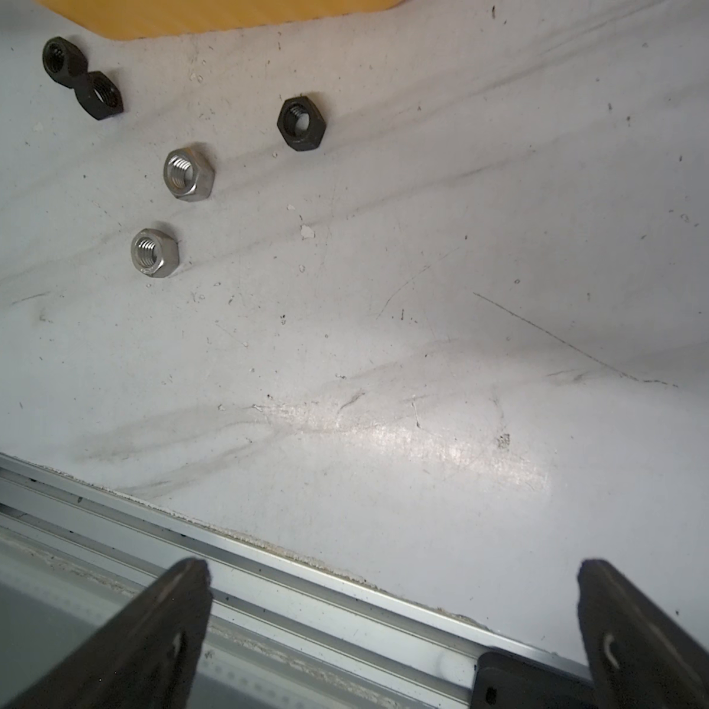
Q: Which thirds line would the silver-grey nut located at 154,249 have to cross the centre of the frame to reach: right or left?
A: right
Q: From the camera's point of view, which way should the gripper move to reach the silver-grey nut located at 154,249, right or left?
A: left
